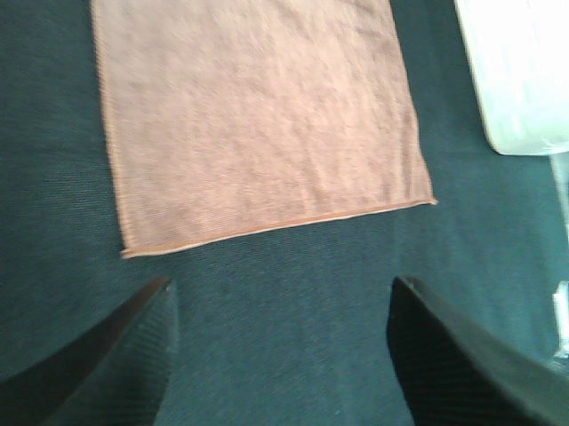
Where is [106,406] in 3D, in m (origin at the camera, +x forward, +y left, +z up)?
(0.074, 0.030, -0.036)

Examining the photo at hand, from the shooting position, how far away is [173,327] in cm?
11.5

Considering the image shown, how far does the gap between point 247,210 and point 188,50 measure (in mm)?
124

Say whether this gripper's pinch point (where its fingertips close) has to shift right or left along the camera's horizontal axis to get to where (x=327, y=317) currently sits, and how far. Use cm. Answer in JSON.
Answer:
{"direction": "right", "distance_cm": 3.5}

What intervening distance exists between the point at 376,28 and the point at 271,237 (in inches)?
11.47

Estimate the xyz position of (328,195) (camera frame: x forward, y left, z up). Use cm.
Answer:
(37.9, -3.9, -0.2)

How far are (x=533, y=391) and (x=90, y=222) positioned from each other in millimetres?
233

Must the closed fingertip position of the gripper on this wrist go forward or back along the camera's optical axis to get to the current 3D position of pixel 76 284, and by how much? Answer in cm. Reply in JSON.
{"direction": "forward", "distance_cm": 11.6}

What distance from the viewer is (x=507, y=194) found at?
61.1cm

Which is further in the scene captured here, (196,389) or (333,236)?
(333,236)

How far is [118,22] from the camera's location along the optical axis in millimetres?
290

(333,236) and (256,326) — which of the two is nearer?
(256,326)

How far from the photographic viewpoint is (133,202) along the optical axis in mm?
266

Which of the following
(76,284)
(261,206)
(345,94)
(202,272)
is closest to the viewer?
(76,284)

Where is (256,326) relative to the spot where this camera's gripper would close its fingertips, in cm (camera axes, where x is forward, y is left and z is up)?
(18.2, 1.8, -6.0)

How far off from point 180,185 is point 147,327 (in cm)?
20.1

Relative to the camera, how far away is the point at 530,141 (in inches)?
23.00

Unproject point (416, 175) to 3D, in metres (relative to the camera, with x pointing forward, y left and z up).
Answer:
(0.474, -0.144, 0.020)

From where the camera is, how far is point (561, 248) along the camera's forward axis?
693mm

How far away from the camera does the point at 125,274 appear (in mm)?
254

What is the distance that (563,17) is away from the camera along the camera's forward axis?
0.550 m

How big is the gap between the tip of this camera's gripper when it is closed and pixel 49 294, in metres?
0.162

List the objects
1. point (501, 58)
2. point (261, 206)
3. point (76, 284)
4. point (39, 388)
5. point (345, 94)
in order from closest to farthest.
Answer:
point (39, 388) < point (76, 284) < point (261, 206) < point (345, 94) < point (501, 58)

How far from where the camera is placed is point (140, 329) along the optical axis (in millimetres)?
91

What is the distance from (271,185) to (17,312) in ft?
0.604

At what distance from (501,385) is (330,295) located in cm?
28.9
